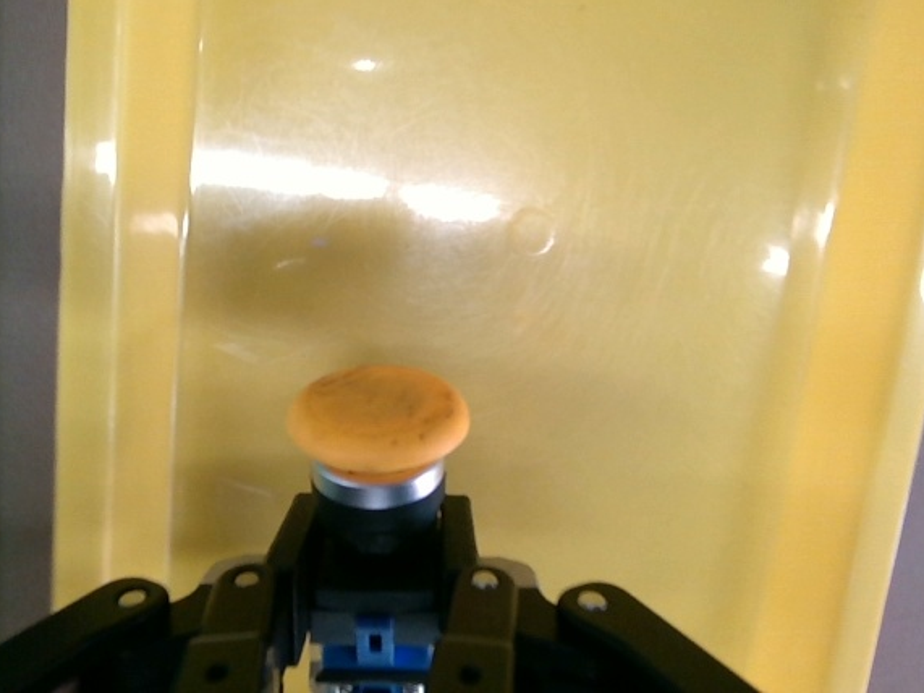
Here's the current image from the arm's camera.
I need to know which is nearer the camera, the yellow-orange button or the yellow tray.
the yellow-orange button
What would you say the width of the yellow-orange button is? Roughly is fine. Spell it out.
forty millimetres
